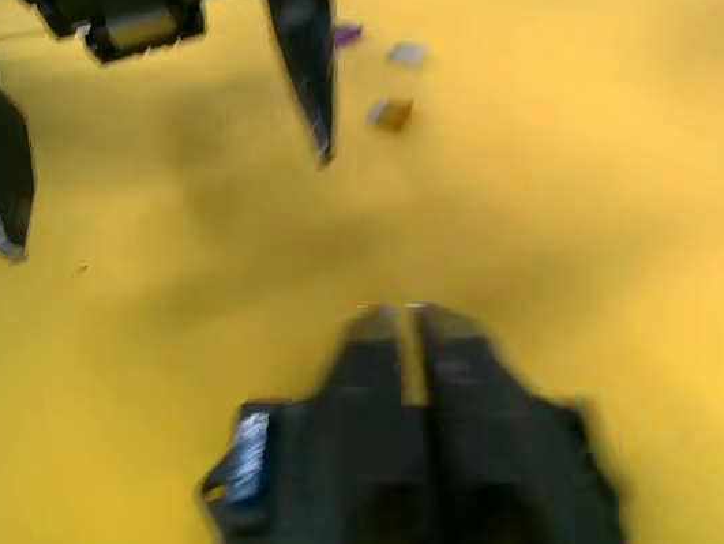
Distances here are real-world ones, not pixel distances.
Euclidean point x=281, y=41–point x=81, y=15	0.060 meters.
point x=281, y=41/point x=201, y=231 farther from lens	Point x=201, y=231.
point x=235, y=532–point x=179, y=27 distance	0.137 meters.
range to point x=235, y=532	0.111 meters.
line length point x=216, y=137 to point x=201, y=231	0.054 meters.
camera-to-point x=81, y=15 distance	0.145 meters.
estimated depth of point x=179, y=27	0.158 meters.
